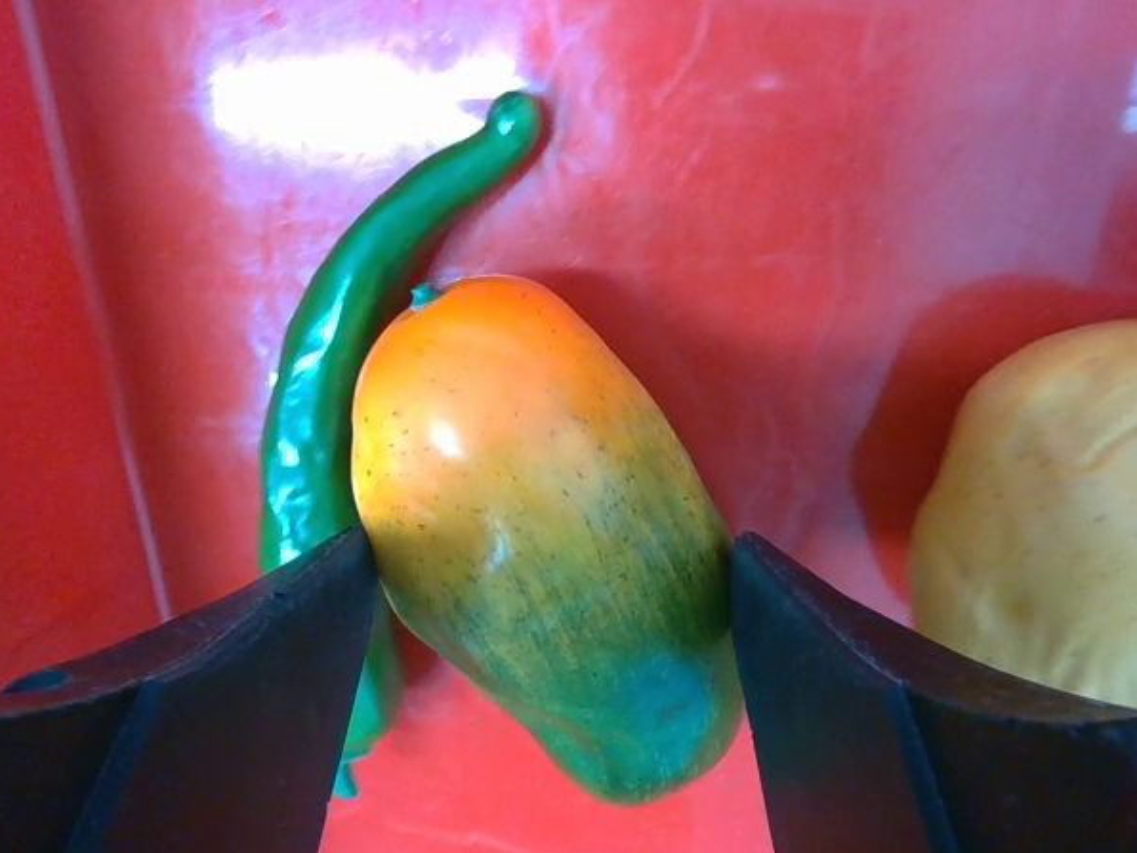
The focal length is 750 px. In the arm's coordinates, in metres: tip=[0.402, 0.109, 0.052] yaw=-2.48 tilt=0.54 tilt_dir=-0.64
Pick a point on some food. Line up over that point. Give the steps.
Food: pixel (550, 539)
Spot straight below the gripper: (548, 547)
Error right in the picture ≈ 0.005 m
Error up in the picture ≈ 0.013 m
Picture right, in the arm's axes = (cos(yaw), sin(yaw)) = (cos(-2.48), sin(-2.48)) = (-0.789, -0.614)
Picture up, in the arm's axes = (-sin(yaw), cos(yaw)) = (0.614, -0.789)
Move = error right × picture right + error up × picture up = 0.005 × (-0.789, -0.614) + 0.013 × (0.614, -0.789) = (0.004, -0.013) m
Target = tip + move = (0.402, 0.109) + (0.004, -0.013) = (0.406, 0.096) m
Length of the move = √(0.004² + (-0.013)²) = 0.014 m
Lined up before the move (within 0.02 m)? 0.014 < 0.02, so yes
